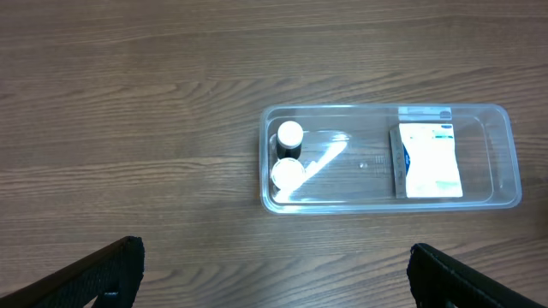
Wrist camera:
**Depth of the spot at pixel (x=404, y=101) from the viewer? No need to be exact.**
18 in.

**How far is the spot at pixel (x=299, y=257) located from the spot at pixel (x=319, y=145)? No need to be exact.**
7 in.

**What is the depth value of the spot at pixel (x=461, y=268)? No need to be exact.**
3 in.

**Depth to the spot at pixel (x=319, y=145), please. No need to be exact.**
17 in.

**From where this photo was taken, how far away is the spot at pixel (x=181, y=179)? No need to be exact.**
17 in.

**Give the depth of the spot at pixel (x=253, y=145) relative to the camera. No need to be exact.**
17 in.

